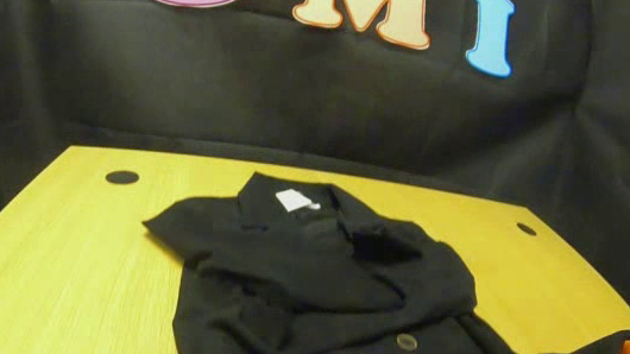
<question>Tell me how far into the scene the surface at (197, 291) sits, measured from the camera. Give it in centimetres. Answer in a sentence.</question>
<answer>The depth is 29.6 cm.</answer>
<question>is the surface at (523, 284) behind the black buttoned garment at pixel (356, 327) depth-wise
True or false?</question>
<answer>True.</answer>
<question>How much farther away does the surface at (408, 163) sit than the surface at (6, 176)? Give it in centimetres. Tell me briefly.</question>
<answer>Close to 28.8 cm.</answer>
